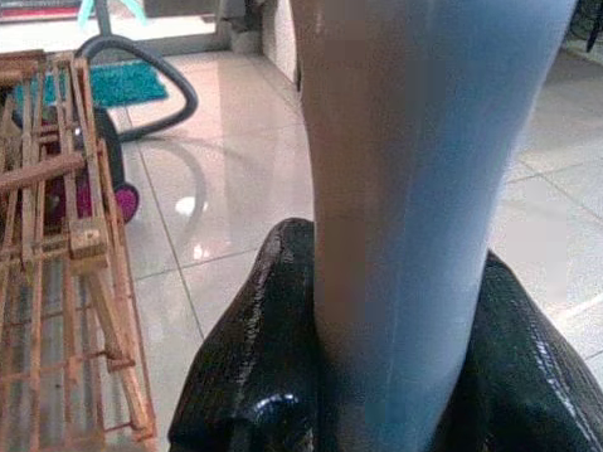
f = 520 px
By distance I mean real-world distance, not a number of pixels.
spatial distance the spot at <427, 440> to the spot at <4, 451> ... 32.8in
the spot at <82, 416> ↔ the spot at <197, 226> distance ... 19.8in
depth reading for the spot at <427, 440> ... 2.7in
